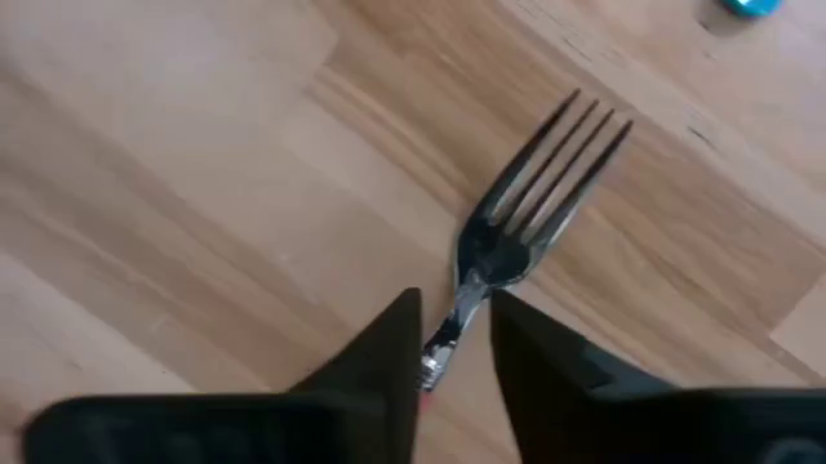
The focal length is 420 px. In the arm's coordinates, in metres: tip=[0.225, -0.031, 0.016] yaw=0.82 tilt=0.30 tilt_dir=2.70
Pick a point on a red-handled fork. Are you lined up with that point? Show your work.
Red-handled fork: at (518, 221)
Where the gripper would land: (460, 281)
Error right in the picture ≈ 0.018 m
Error up in the picture ≈ 0.020 m
Picture right, in the arm's axes = (cos(yaw), sin(yaw)) = (cos(0.82), sin(0.82)) = (0.682, 0.731)
Picture up, in the arm's axes = (-sin(yaw), cos(yaw)) = (-0.731, 0.682)
Move = error right · picture right + error up · picture up = 0.018 · (0.682, 0.731) + 0.020 · (-0.731, 0.682) = (-0.002, 0.027) m
Target = tip + move = (0.225, -0.031) + (-0.002, 0.027) = (0.223, -0.004) m
Length of the move = √((-0.002)² + 0.027²) = 0.027 m
Lined up (within 0.02 m)? 0.027 ≥ 0.02, so no
